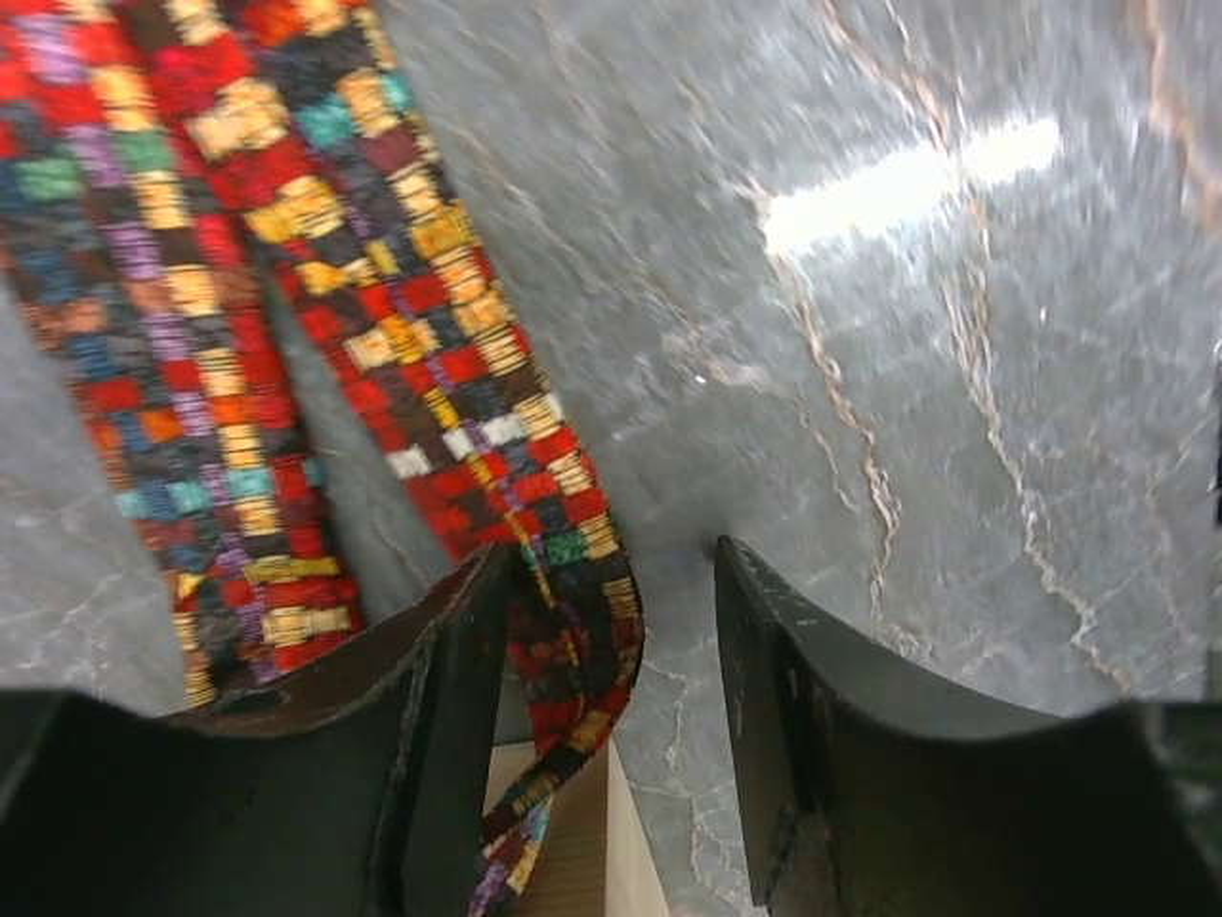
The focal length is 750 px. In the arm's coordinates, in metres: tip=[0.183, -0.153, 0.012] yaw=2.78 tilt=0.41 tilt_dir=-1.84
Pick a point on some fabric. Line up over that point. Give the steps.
Fabric: at (188, 142)
Going straight down, the gripper lands at: (613, 555)
Error right in the picture ~ -0.065 m
Error up in the picture ~ 0.076 m
Picture right, in the arm's axes = (cos(yaw), sin(yaw)) = (cos(2.78), sin(2.78)) = (-0.935, 0.354)
Picture up, in the arm's axes = (-sin(yaw), cos(yaw)) = (-0.354, -0.935)
Move = error right * picture right + error up * picture up = -0.065 * (-0.935, 0.354) + 0.076 * (-0.354, -0.935) = (0.034, -0.094) m
Goal = tip + move = (0.183, -0.153) + (0.034, -0.094) = (0.217, -0.247) m
Distance to move = sqrt(0.034**2 + (-0.094)**2) = 0.100 m
Lined up already (within 0.02 m)? 0.100 >= 0.02, so no
